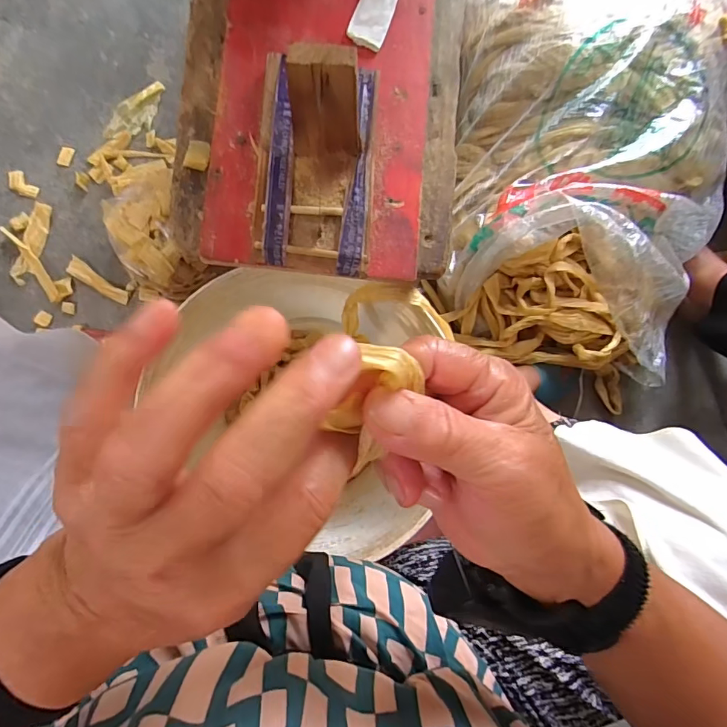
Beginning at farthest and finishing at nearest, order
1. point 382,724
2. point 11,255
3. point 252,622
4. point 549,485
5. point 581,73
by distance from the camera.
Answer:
point 11,255, point 581,73, point 252,622, point 382,724, point 549,485

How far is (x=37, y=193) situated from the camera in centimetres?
75.2

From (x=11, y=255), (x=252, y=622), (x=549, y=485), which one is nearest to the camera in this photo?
(x=549, y=485)

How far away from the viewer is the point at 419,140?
36.4 centimetres

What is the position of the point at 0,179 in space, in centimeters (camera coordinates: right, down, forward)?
(-61.2, -31.1, 74.6)

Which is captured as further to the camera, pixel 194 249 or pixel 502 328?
pixel 502 328

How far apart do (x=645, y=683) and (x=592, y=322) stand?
59.5 centimetres

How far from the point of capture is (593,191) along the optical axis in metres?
0.631

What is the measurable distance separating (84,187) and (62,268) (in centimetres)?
14.7

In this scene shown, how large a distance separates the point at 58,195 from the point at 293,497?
33.78 inches

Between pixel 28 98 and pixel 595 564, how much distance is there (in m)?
1.050

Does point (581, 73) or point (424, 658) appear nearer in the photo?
point (424, 658)

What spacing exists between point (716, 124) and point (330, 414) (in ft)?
2.770

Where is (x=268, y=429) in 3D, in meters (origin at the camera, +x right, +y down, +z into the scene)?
(-0.025, 0.017, 0.115)

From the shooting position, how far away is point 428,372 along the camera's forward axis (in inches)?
6.64

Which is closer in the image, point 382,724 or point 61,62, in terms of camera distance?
point 382,724

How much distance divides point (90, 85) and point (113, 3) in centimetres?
16.5

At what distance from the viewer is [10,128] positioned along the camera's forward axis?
29.95 inches

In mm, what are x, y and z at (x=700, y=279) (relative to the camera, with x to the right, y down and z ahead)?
(581, -145, 764)

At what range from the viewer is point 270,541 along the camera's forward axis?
0.455 feet

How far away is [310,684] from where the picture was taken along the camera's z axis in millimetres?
237

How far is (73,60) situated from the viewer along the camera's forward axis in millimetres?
780

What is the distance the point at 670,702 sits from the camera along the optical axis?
0.220m
